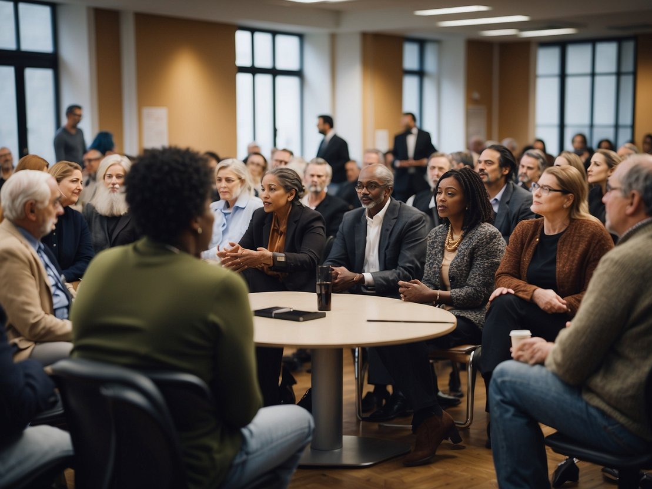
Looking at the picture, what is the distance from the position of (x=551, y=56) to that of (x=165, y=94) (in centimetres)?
976

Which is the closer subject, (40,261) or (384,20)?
(40,261)

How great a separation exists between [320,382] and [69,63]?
28.6ft

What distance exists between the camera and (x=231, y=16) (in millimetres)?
12042

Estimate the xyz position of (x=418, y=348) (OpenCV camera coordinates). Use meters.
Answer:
(0.45, 0.50, 3.83)

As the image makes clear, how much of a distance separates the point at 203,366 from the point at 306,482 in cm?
156

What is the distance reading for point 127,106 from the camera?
1144 centimetres

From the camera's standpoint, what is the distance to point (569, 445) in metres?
2.68

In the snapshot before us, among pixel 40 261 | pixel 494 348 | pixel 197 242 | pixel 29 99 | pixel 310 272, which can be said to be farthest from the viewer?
pixel 29 99

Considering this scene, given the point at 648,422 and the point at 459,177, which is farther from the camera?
the point at 459,177

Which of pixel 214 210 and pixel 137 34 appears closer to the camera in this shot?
pixel 214 210

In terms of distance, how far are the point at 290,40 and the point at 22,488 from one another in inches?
507

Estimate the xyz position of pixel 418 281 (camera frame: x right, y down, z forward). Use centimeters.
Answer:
(48, 19, 410)

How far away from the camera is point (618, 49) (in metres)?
17.2

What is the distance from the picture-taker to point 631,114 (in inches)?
672

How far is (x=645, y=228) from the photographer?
8.39ft

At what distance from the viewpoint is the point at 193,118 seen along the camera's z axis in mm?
12357

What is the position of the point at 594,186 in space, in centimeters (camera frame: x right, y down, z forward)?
(211, -46, 620)

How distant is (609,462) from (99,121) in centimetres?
975

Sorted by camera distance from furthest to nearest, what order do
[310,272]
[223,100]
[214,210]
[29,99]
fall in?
[223,100]
[29,99]
[214,210]
[310,272]

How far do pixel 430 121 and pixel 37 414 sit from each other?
15.1m

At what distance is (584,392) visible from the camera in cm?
260

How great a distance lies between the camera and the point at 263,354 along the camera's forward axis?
4099 millimetres
